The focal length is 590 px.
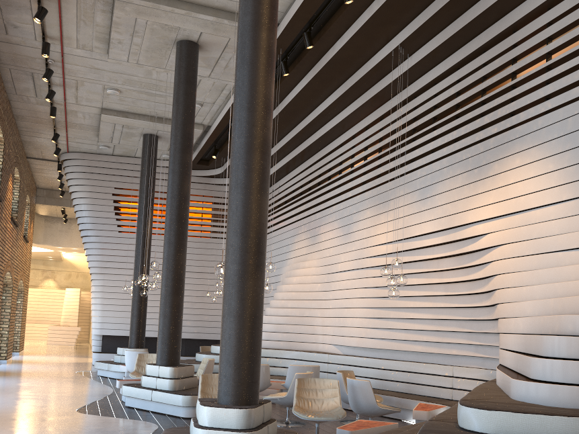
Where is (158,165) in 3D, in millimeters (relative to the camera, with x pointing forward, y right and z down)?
(17836, -3867, -1497)

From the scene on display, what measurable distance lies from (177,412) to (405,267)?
423 centimetres

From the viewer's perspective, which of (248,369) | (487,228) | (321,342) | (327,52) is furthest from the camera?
(321,342)

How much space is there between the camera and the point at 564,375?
4309 millimetres

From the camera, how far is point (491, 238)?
7.42m

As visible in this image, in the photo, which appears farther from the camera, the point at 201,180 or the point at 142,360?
the point at 201,180

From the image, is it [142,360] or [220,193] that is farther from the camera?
[220,193]

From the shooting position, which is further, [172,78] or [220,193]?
[220,193]

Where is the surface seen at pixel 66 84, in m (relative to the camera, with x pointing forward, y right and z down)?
(12.61, -4.58, -2.69)

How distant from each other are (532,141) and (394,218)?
3222 millimetres

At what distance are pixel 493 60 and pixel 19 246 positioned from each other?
49.3ft

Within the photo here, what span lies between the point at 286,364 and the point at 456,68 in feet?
21.6

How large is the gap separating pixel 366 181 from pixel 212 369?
4441 mm

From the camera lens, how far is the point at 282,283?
14.4 m

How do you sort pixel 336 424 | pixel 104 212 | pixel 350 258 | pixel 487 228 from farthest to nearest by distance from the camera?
pixel 104 212
pixel 350 258
pixel 336 424
pixel 487 228

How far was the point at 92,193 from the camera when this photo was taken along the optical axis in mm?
17530

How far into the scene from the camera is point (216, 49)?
10.4 metres

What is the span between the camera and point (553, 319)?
16.9 feet

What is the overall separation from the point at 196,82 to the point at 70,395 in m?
5.92

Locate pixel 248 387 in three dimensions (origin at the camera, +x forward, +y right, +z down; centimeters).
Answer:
(507, -36, 149)

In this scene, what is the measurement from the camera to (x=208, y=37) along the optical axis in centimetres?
995

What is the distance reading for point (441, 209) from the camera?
28.0ft

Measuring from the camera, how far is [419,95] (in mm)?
9789
